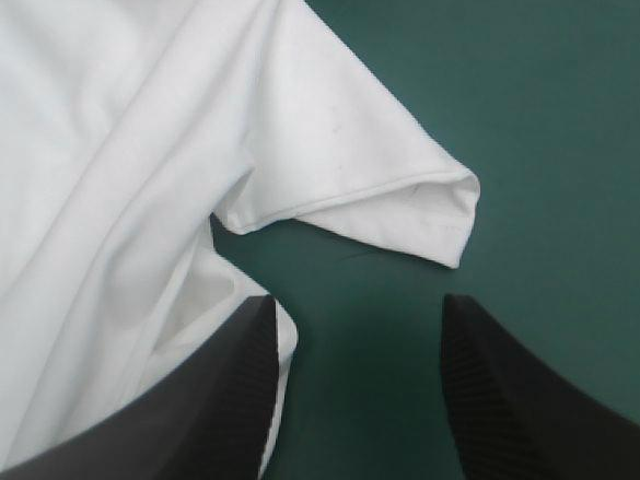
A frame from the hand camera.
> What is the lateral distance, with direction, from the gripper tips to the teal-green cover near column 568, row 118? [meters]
0.092 m to the right
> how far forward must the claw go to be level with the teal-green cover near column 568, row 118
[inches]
5.0 in
